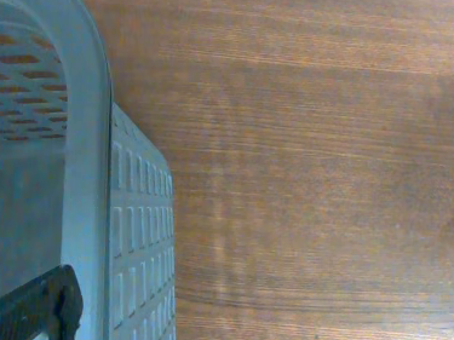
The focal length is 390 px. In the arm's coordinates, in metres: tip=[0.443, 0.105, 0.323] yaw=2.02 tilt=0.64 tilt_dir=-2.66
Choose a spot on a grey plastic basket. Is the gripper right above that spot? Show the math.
Grey plastic basket: pixel (30, 180)
Spot straight below the gripper: (282, 235)
Gap right in the picture ≈ -0.277 m
Gap up in the picture ≈ 0.056 m
Picture right, in the arm's axes = (cos(yaw), sin(yaw)) = (cos(2.02), sin(2.02)) = (-0.434, 0.901)
Picture up, in the arm's axes = (-sin(yaw), cos(yaw)) = (-0.901, -0.434)
Move = gap right × picture right + gap up × picture up = -0.277 × (-0.434, 0.901) + 0.056 × (-0.901, -0.434) = (0.070, -0.274) m
Goal = tip + move = (0.443, 0.105) + (0.070, -0.274) = (0.513, -0.169) m
Distance to move = √(0.070² + (-0.274)²) = 0.283 m
Lined up (within 0.02 m)? 0.283 ≥ 0.02, so no
